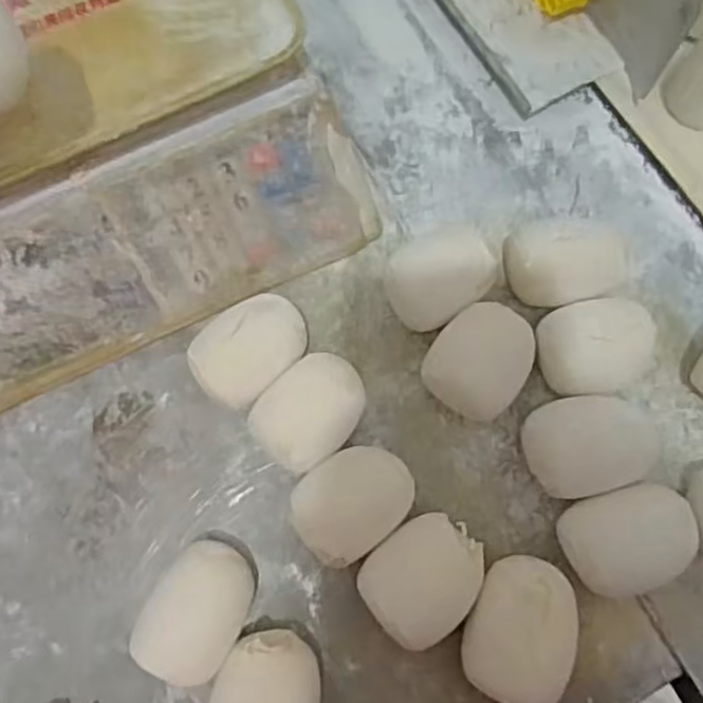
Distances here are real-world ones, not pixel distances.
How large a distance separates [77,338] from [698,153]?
38.9 centimetres

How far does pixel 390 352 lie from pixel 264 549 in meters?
0.131

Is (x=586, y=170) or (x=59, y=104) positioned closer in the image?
(x=59, y=104)

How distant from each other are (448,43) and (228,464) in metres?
0.312

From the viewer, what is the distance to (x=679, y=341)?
427 millimetres

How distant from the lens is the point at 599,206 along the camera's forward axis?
17.90 inches

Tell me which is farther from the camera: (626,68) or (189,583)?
(626,68)

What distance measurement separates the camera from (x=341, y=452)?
0.378 m

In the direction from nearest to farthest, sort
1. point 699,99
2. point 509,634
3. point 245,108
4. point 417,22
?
point 509,634 < point 245,108 < point 699,99 < point 417,22

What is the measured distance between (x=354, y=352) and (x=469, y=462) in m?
0.091

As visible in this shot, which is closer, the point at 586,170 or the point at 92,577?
the point at 92,577

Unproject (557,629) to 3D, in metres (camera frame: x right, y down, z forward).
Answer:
(0.098, 0.132, 0.354)

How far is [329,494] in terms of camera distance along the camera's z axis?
1.202 feet

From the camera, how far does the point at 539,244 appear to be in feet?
1.313

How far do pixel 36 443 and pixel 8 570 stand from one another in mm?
69

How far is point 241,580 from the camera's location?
37.9 cm

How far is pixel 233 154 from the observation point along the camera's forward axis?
1.282ft

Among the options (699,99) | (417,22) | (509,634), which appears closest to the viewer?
(509,634)

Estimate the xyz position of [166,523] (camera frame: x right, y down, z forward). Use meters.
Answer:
(-0.103, 0.096, 0.413)

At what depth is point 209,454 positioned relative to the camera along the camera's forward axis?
42.0cm

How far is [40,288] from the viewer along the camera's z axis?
0.395 meters

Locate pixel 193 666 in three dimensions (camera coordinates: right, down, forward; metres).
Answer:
(-0.077, 0.153, 0.363)

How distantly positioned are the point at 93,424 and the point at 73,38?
8.42 inches
